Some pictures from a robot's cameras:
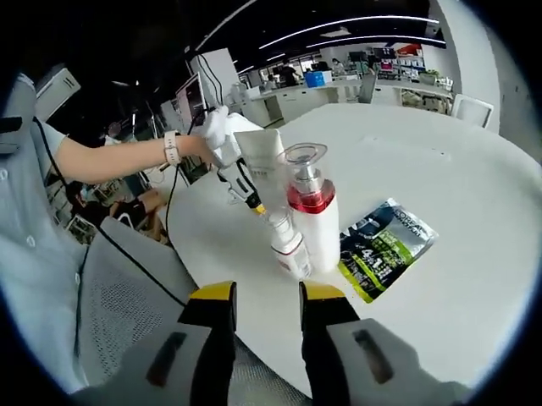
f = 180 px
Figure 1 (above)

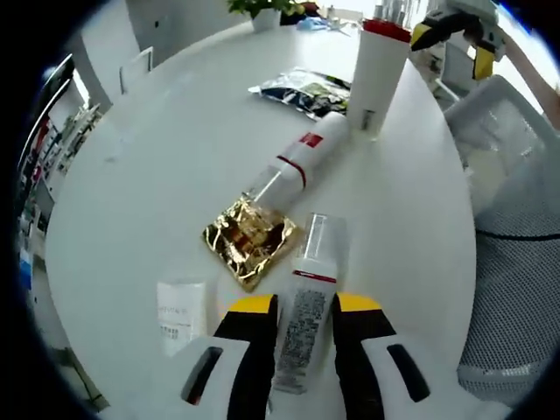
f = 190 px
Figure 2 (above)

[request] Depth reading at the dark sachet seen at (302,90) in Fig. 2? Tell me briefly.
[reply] Estimated at 21.7 cm.
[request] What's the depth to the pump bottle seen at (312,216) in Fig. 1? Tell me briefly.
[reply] Maybe 15.1 cm.
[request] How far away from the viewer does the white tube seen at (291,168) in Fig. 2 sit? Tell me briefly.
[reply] Roughly 13.2 cm.
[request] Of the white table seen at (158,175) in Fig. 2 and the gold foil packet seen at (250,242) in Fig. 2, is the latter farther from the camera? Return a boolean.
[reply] false
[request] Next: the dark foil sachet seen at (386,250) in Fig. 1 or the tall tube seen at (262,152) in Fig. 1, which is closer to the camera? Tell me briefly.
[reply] The tall tube, by the look of it.
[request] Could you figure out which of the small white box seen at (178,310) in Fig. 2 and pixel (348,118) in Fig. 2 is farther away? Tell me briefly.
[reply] Pixel (348,118) in Fig. 2, it's more distant.
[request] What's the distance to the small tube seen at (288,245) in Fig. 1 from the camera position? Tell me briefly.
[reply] I'd say 16.3 cm.
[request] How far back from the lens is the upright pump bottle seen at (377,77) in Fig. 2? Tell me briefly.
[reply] The upright pump bottle seen at (377,77) in Fig. 2 sits about 10.7 cm away.
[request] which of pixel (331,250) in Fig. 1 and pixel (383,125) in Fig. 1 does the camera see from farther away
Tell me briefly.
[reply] It's pixel (383,125) in Fig. 1.
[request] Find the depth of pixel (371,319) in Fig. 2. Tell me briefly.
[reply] Roughly 7.2 cm.
